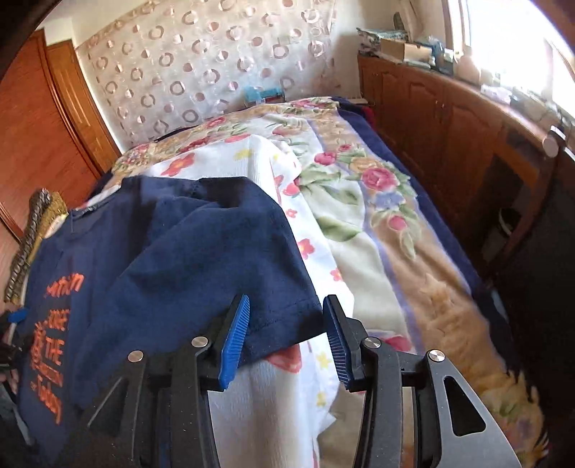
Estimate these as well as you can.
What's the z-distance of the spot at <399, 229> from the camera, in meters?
0.381 m
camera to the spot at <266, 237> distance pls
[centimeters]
15.3 cm
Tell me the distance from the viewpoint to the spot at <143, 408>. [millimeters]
43 mm
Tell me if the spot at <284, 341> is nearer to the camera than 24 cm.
yes
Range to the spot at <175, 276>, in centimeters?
14.1 cm
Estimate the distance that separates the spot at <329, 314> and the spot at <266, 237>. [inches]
2.9 in
